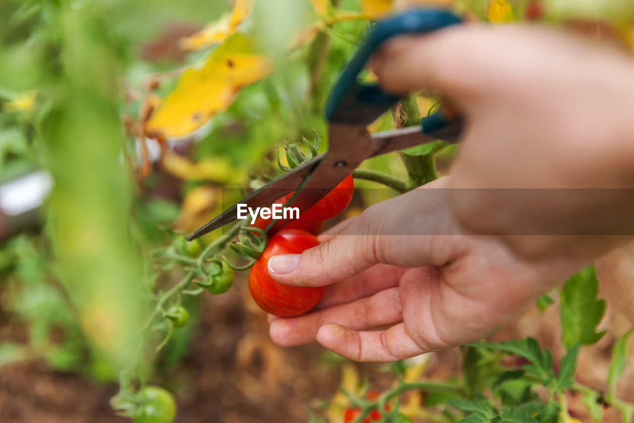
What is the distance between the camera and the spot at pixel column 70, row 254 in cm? 36.7 centimetres
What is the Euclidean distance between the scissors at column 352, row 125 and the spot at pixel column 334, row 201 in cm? 6.6 centimetres
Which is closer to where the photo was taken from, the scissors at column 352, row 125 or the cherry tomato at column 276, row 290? The scissors
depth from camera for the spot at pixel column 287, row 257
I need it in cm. 29.3 centimetres
